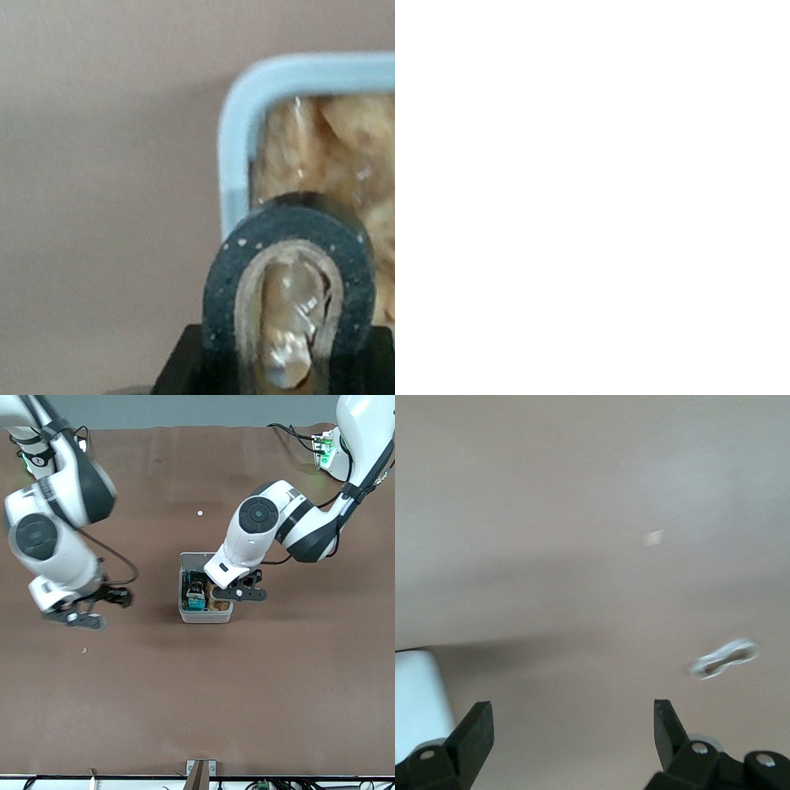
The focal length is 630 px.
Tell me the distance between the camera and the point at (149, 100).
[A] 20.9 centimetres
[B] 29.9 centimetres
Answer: [B]
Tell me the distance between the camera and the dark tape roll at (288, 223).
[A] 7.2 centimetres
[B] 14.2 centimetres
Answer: [B]
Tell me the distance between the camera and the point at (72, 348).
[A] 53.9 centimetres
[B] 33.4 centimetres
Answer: [B]
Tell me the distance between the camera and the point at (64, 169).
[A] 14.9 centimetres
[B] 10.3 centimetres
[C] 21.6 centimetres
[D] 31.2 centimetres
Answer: [D]
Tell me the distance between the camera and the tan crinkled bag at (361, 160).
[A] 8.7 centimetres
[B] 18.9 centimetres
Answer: [B]
